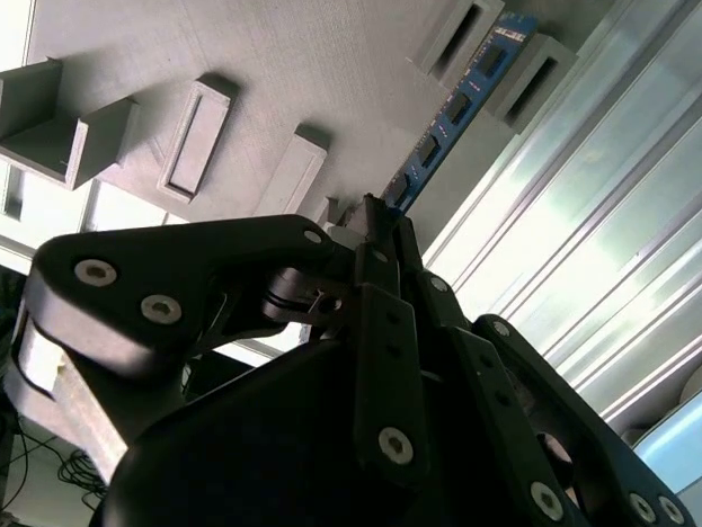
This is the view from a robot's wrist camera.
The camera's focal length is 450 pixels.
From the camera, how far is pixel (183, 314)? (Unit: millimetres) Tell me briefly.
The estimated depth of pixel (183, 314) from the camera is 72 millimetres.

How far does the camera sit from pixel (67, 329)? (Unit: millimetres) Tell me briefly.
Along the camera's viewing axis, pixel (67, 329) is 67 millimetres out.

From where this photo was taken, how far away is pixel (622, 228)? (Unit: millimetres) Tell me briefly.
Relative to the camera, pixel (622, 228) sits at a depth of 238 millimetres.

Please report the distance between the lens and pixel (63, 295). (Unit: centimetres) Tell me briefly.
Measured from the camera, pixel (63, 295) is 6.5 centimetres away.

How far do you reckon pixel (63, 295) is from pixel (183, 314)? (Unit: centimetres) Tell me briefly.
Measured in 3D, the distance from pixel (63, 295) to pixel (183, 314) is 1.7 centimetres.

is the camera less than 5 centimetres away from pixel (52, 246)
No

